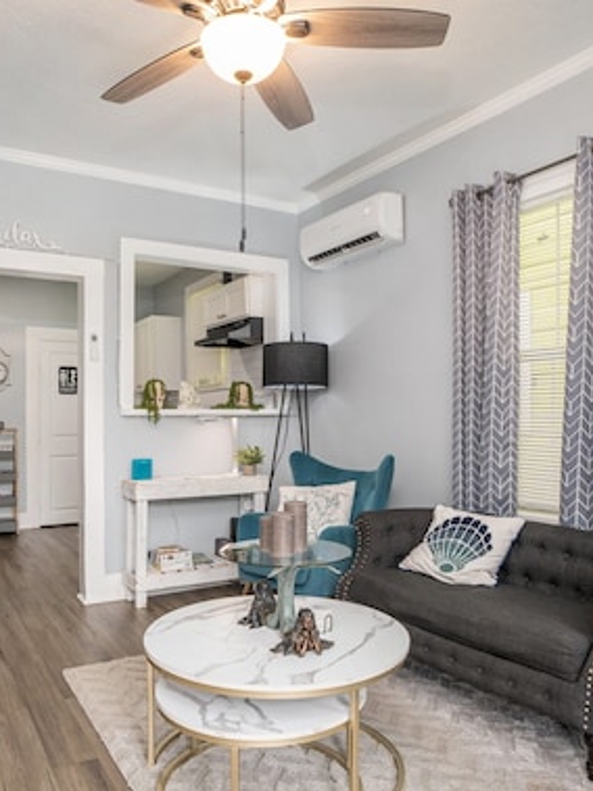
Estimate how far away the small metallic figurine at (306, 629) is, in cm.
196.7
